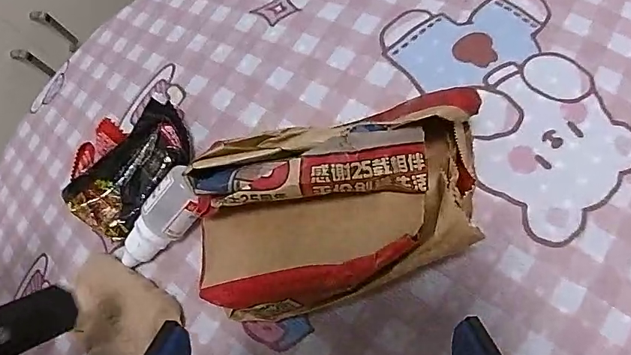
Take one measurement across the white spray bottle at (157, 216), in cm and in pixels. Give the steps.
Real size ≈ 2.4 cm
Edges: (143, 205), (182, 237)
Size in the image = √((182 - 143)² + (237 - 205)²) = 50 px
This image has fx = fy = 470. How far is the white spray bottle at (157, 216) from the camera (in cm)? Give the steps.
Distance = focal length · real size / size in the image = 470 · 2.4 / 50 = 22.6 cm
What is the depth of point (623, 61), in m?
0.175
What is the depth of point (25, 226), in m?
0.275
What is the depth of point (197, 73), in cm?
25.9
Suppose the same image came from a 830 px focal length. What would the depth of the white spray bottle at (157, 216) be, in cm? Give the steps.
Distance = focal length · real size / size in the image = 830 · 2.4 / 50 = 39.8 cm
